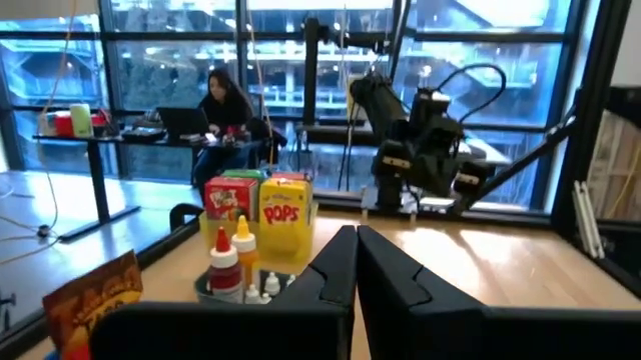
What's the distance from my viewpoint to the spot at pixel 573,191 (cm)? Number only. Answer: 64.9
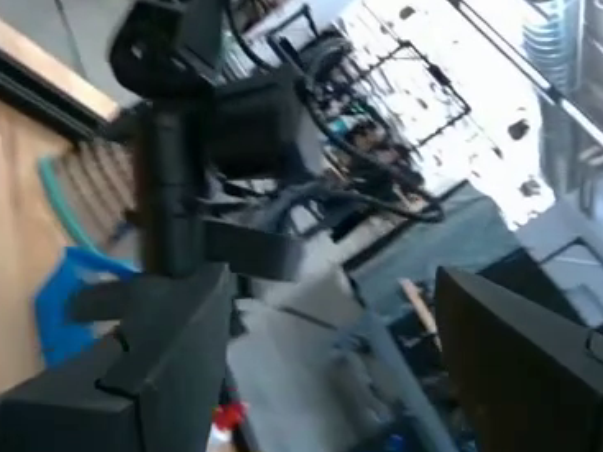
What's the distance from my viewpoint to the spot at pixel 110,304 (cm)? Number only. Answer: 27.7
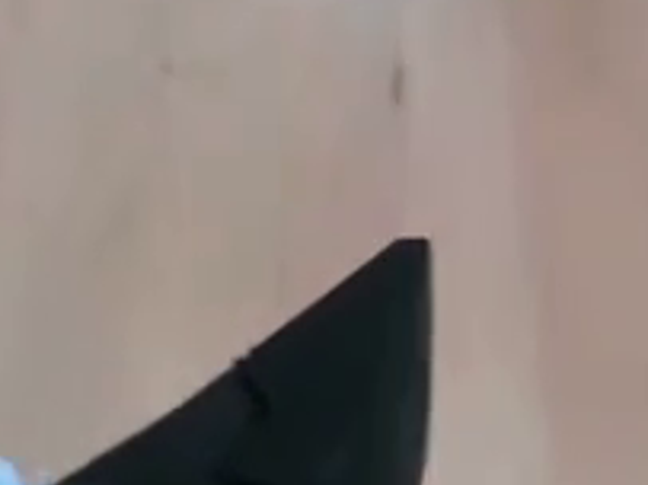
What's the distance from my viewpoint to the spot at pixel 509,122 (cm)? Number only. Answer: 41.1
